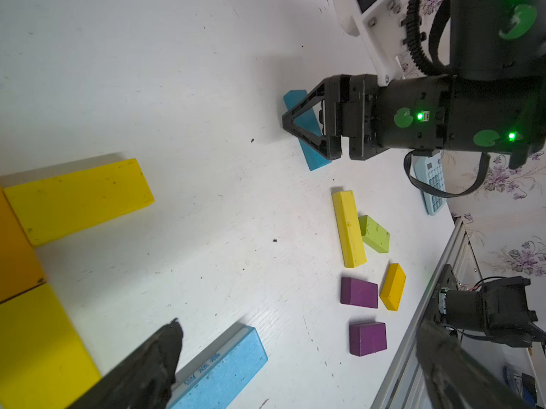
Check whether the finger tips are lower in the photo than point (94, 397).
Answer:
No.
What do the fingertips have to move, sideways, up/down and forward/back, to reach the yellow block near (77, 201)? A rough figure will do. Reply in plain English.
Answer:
12 cm to the left, 3 cm up and 6 cm forward to reach the yellow block near (77, 201).
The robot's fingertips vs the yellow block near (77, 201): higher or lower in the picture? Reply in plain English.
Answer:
In the picture, the robot's fingertips appear lower than the yellow block near (77, 201).
